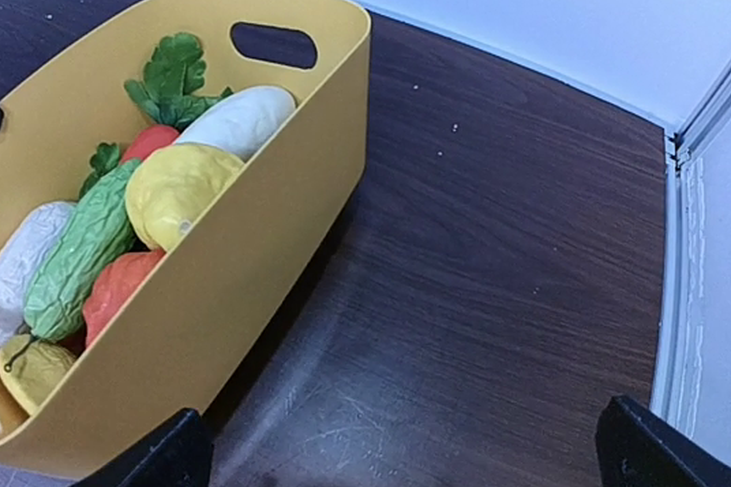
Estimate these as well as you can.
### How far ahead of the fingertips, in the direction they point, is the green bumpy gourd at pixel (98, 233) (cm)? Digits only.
12.4

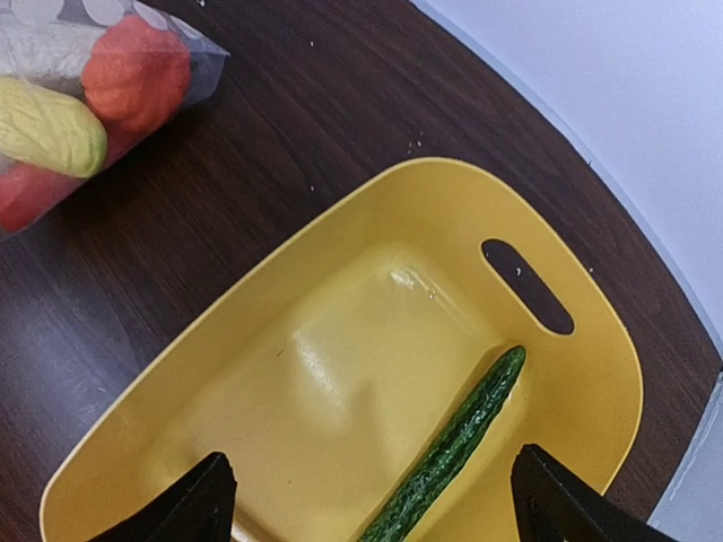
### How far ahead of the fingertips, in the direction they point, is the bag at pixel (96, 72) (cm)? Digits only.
13.8

